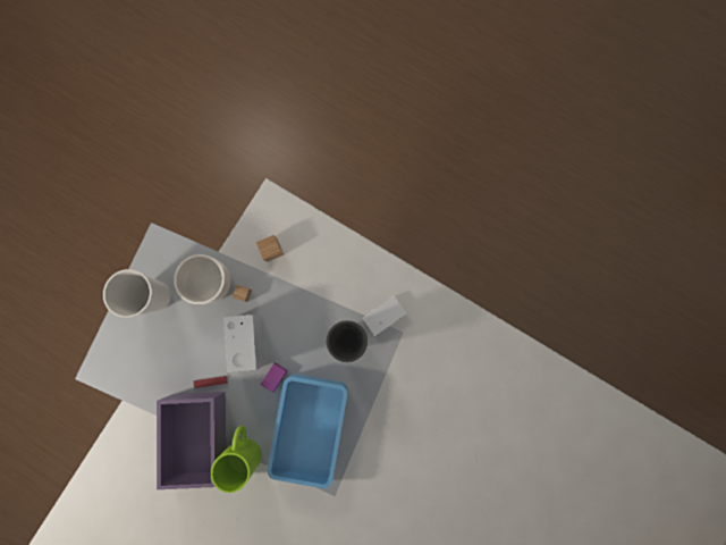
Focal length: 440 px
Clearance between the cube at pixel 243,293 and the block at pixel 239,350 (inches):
1.2
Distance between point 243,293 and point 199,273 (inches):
4.4
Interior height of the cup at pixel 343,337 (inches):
3.9
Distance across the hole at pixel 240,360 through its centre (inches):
1.1
